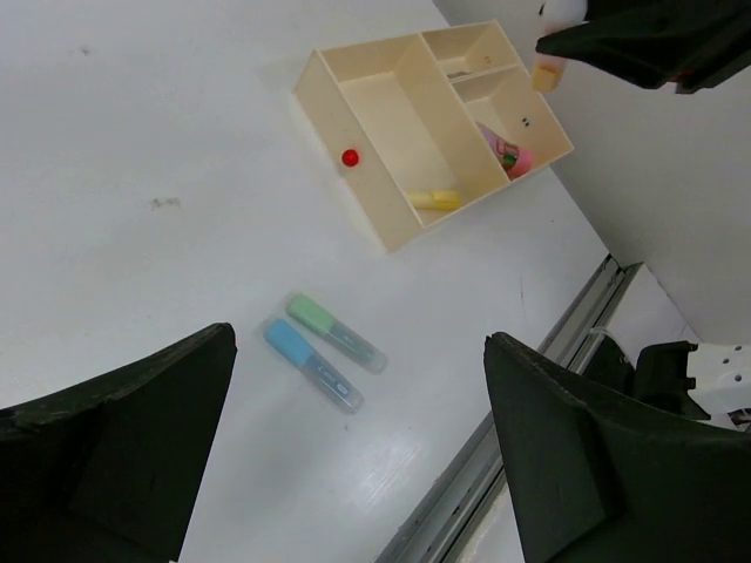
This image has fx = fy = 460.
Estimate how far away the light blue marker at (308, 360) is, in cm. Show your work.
Actual size ≈ 12.1 cm
Edge pixels: (270, 325), (360, 407)
Apparent size = √((360 - 270)² + (407 - 325)²) = 122 px
Depth = focal length × actual size / apparent size = 460 × 12.1 / 122 = 45.6 cm
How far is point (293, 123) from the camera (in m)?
0.525
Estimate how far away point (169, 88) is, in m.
0.463
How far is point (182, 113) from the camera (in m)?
0.462
